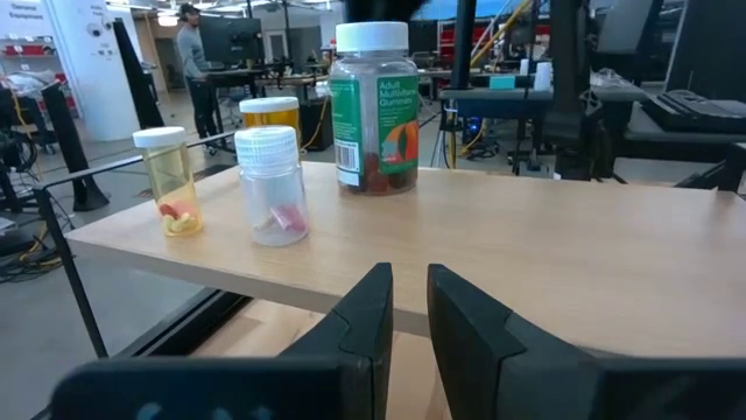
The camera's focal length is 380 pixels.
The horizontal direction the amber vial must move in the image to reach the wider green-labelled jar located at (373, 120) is right.
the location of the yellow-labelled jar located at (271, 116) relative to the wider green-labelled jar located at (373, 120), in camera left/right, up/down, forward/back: 3.0 inches to the left, 0.4 inches up and 1.1 inches forward
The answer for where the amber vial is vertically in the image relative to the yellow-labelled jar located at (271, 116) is down.
